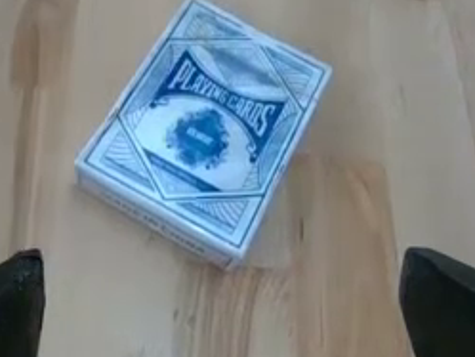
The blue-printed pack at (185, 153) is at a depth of 21.9 centimeters.
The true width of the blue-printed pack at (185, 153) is 6.4 centimeters.
